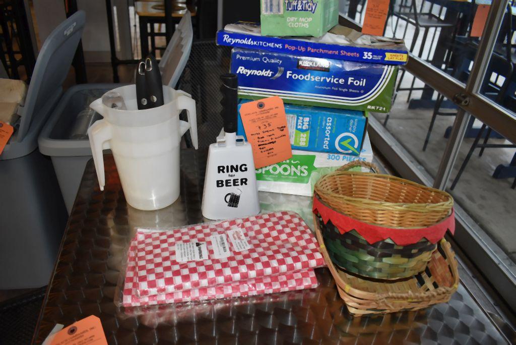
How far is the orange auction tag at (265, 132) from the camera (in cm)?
93.9
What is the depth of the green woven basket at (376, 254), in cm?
70.6
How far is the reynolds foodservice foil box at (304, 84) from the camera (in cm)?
92.0
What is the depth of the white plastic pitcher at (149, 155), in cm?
87.9
